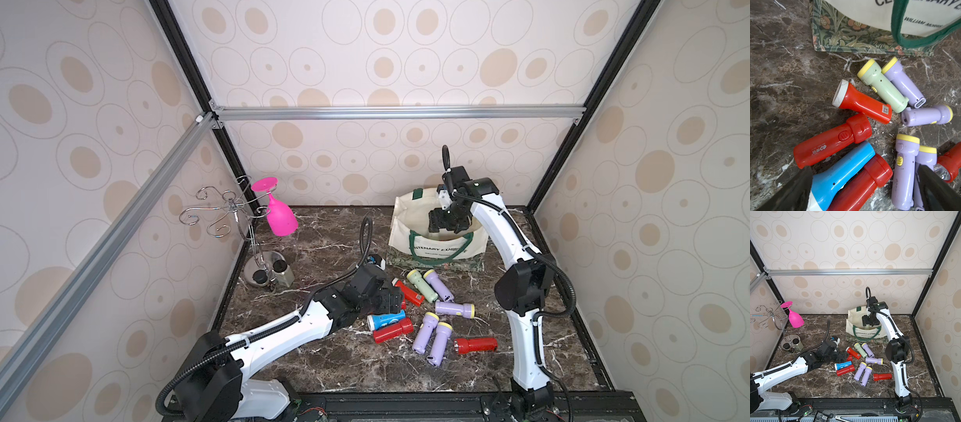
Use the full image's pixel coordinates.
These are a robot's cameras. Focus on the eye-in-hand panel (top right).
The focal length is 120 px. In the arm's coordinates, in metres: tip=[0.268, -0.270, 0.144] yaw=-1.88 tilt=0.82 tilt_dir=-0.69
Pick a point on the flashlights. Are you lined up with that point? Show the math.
Flashlights: at (832, 144)
Where the gripper would land if lowered straight down: (837, 155)
Gap right in the image ≈ -0.014 m
Gap up in the image ≈ 0.019 m
Image right, in the arm's axes = (cos(yaw), sin(yaw)) = (cos(-1.88), sin(-1.88)) = (-0.304, -0.953)
Image up, in the arm's axes = (-sin(yaw), cos(yaw)) = (0.953, -0.304)
Move = gap right × image right + gap up × image up = -0.014 × (-0.304, -0.953) + 0.019 × (0.953, -0.304) = (0.022, 0.008) m
Target = tip + move = (0.268, -0.270) + (0.022, 0.008) = (0.290, -0.262) m
Length of the move = √(0.022² + 0.008²) = 0.023 m
Lined up (within 0.02 m)? 0.023 ≥ 0.02, so no
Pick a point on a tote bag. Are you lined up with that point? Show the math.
Tote bag: at (861, 14)
Where the gripper would land if lowered straight down: (837, 155)
Gap right in the image ≈ 0.007 m
Gap up in the image ≈ 0.186 m
Image right, in the arm's axes = (cos(yaw), sin(yaw)) = (cos(-1.88), sin(-1.88)) = (-0.304, -0.953)
Image up, in the arm's axes = (-sin(yaw), cos(yaw)) = (0.953, -0.304)
Move = gap right × image right + gap up × image up = 0.007 × (-0.304, -0.953) + 0.186 × (0.953, -0.304) = (0.175, -0.063) m
Target = tip + move = (0.268, -0.270) + (0.175, -0.063) = (0.443, -0.333) m
Length of the move = √(0.175² + (-0.063)²) = 0.186 m
Lined up (within 0.02 m)? 0.186 ≥ 0.02, so no
